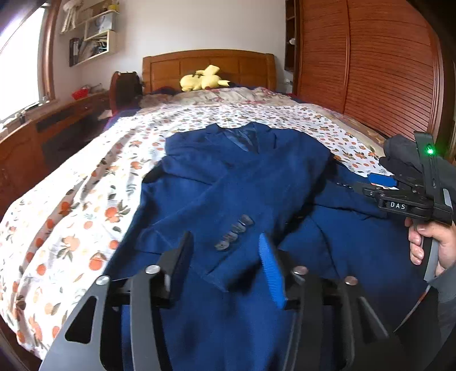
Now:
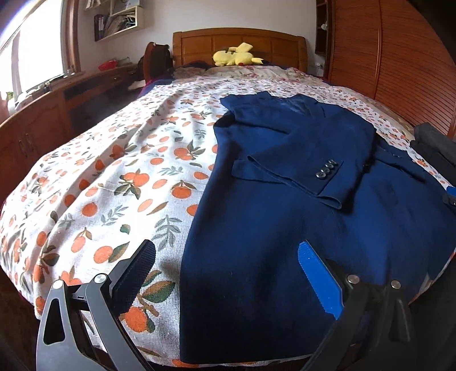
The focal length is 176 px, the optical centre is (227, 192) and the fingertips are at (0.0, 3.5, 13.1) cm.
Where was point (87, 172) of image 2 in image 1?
[41, 231]
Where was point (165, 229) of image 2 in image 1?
[78, 298]
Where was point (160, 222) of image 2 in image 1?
[77, 291]
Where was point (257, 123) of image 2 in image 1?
[182, 174]
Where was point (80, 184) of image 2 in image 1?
[37, 242]
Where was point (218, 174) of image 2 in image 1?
[120, 249]
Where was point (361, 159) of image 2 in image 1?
[287, 211]
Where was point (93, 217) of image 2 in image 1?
[43, 276]
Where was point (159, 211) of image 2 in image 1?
[78, 280]
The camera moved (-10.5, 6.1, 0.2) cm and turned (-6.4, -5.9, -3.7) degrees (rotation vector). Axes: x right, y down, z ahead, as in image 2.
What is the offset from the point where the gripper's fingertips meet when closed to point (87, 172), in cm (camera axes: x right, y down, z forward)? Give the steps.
Match in image 1: (41, 231)
Lens distortion: too large to triangulate
Depth ~ 21.2 cm
Right of the camera ~ -22.2 cm
Down from the camera ~ -3.1 cm
From the fingertips = (right, down, depth) - fingertips = (-22.2, -3.1, 21.2) - (0.0, 3.5, 13.1) = (-22.2, -6.6, 8.1) cm
If I closed now, would that point be between the fingertips? no
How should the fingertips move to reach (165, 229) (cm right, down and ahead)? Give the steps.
Match in image 1: (78, 298)
Lens distortion: too large to triangulate
Depth ~ 13.9 cm
Right of the camera ~ -5.2 cm
Down from the camera ~ 3.2 cm
From the fingertips = (right, down, depth) - fingertips = (-5.2, 3.2, 13.9) - (0.0, 3.5, 13.1) = (-5.2, -0.3, 0.8) cm
If I closed now, would that point be between the fingertips? no
